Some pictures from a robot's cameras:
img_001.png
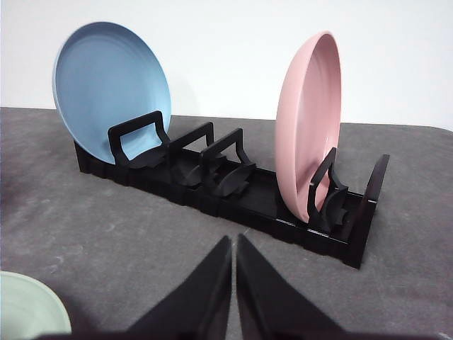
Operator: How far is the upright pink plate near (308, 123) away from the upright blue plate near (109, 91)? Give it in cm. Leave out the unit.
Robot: 29.4
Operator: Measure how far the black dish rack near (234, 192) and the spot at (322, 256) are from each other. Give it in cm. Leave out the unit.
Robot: 13.8
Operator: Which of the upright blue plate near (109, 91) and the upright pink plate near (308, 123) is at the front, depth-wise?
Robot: upright pink plate
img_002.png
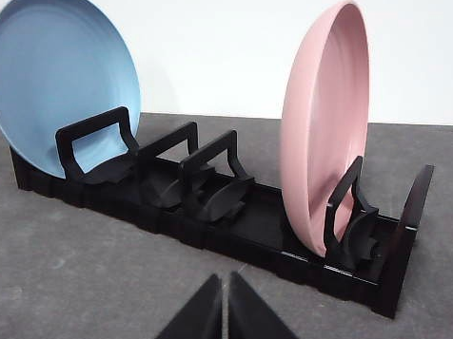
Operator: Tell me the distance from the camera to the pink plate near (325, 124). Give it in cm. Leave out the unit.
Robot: 39.0
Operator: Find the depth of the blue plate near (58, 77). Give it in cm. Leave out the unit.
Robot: 47.9
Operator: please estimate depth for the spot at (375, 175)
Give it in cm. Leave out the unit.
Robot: 54.3
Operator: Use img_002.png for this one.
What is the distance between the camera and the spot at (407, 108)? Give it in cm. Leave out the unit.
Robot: 71.8
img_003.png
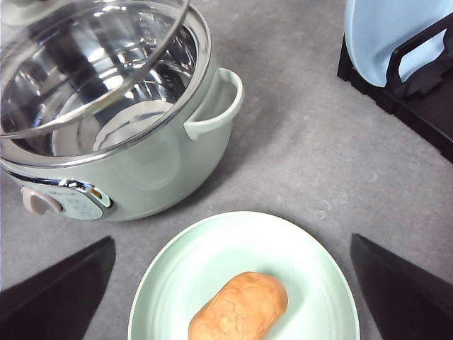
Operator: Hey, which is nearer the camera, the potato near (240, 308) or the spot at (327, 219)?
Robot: potato near (240, 308)
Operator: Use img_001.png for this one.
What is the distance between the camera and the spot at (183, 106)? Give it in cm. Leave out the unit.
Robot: 73.3
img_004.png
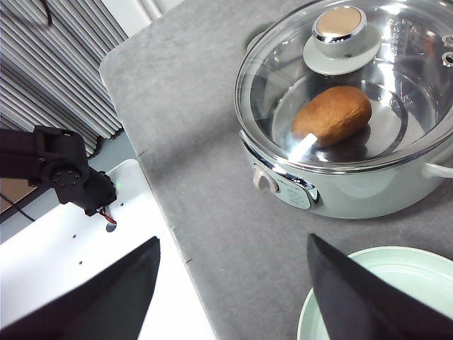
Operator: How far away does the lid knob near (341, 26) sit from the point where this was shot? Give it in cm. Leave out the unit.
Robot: 27.9
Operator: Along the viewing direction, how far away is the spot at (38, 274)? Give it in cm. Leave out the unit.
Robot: 50.8
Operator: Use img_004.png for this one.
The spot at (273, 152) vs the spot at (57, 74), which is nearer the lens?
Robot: spot at (273, 152)
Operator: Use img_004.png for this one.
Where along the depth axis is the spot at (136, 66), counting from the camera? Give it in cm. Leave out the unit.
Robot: 67.9
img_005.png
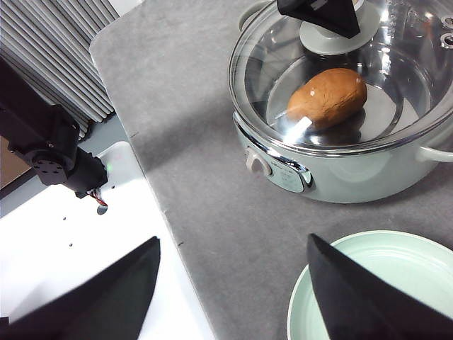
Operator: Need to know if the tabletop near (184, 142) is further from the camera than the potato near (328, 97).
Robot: yes
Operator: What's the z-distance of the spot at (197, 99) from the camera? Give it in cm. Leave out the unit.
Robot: 54.1
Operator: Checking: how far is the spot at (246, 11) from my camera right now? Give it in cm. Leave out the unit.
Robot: 41.6
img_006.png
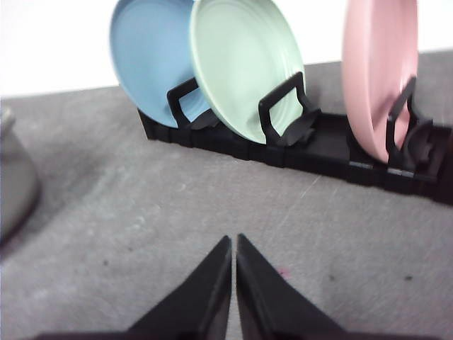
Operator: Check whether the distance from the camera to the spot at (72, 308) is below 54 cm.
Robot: yes
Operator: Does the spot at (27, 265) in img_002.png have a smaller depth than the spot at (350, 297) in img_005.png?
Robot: no
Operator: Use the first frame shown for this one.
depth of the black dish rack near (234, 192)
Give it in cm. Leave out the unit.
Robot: 41.8
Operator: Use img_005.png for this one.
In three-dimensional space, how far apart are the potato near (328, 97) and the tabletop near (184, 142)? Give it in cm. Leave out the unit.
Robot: 24.5
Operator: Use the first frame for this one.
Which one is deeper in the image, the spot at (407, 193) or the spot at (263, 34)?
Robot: spot at (263, 34)
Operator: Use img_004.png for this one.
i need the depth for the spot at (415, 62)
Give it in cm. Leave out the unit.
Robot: 35.7
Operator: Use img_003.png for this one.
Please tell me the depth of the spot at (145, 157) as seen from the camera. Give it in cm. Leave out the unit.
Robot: 27.5
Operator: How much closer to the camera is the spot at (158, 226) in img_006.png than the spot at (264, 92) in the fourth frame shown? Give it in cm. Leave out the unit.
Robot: 8.5
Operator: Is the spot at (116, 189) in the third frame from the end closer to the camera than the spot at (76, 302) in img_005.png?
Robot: no
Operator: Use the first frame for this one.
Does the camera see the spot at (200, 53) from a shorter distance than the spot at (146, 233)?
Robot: no
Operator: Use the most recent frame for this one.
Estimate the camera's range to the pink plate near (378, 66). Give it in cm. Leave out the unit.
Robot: 34.4
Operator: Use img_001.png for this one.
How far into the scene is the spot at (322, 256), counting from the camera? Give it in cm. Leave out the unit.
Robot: 33.5
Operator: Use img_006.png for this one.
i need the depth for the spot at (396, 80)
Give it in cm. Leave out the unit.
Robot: 37.4
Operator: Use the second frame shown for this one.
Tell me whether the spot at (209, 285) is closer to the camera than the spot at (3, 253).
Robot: yes
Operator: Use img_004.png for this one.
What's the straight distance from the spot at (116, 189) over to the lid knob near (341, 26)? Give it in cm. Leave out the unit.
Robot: 41.9
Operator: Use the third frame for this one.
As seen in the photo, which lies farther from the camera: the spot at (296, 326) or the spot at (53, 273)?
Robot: spot at (296, 326)
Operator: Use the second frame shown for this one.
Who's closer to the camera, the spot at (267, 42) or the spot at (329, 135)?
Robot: spot at (329, 135)
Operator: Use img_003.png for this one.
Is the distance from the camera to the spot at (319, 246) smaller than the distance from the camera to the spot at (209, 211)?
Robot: yes
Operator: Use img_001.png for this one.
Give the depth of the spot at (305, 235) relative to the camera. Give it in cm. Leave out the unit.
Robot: 33.9
